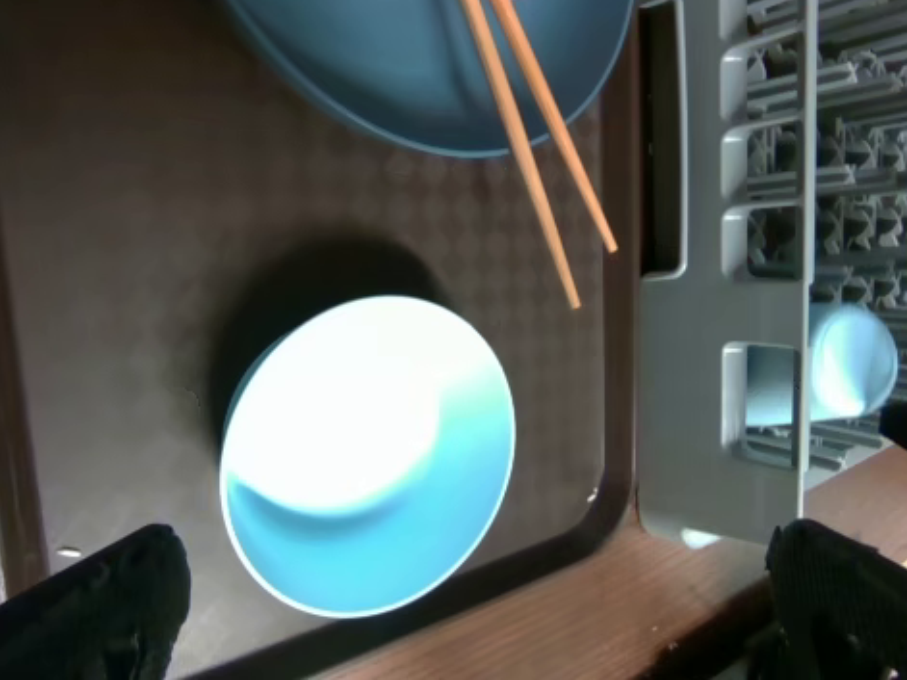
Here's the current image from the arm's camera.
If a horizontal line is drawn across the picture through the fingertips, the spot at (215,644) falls below it.
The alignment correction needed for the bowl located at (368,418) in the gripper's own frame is 4.5 cm to the left and 8.1 cm down.
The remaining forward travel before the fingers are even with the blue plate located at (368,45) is 21.7 cm.
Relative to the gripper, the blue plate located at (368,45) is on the left.
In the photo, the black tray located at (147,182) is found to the left of the gripper.
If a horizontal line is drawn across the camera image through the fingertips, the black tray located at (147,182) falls above it.
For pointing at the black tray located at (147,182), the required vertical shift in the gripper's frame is up.
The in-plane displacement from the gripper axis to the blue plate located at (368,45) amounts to 4.4 cm to the left and 6.6 cm up.
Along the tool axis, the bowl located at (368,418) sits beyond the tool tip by 15.8 cm.
